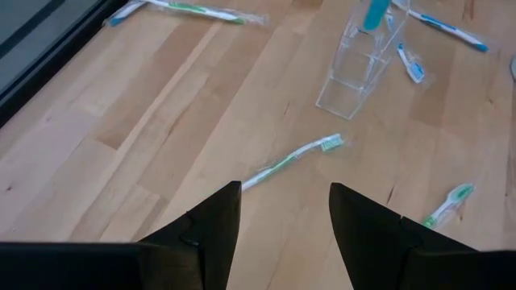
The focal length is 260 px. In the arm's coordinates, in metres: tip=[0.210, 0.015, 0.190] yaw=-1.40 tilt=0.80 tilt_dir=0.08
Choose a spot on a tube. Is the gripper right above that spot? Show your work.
Tube: at (375, 12)
Spot straight below the gripper: (253, 241)
Offset right in the picture ≈ 0.136 m
Offset up in the picture ≈ 0.249 m
Picture right, in the arm's axes = (cos(yaw), sin(yaw)) = (cos(-1.40), sin(-1.40)) = (0.170, -0.985)
Picture up, in the arm's axes = (-sin(yaw), cos(yaw)) = (0.985, 0.170)
Move = offset right × picture right + offset up × picture up = 0.136 × (0.170, -0.985) + 0.249 × (0.985, 0.170) = (0.268, -0.092) m
Target = tip + move = (0.210, 0.015) + (0.268, -0.092) = (0.478, -0.077) m
Length of the move = √(0.268² + (-0.092)²) = 0.283 m
Lined up (within 0.02 m)? 0.283 ≥ 0.02, so no
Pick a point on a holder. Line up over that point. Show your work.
Holder: at (359, 65)
Spot straight below the gripper: (253, 241)
Offset right in the picture ≈ 0.161 m
Offset up in the picture ≈ 0.256 m
Picture right, in the arm's axes = (cos(yaw), sin(yaw)) = (cos(-1.40), sin(-1.40)) = (0.170, -0.985)
Picture up, in the arm's axes = (-sin(yaw), cos(yaw)) = (0.985, 0.170)
Move = offset right × picture right + offset up × picture up = 0.161 × (0.170, -0.985) + 0.256 × (0.985, 0.170) = (0.280, -0.115) m
Target = tip + move = (0.210, 0.015) + (0.280, -0.115) = (0.490, -0.100) m
Length of the move = √(0.280² + (-0.115)²) = 0.303 m
Lined up already (within 0.02 m)? 0.303 ≥ 0.02, so no
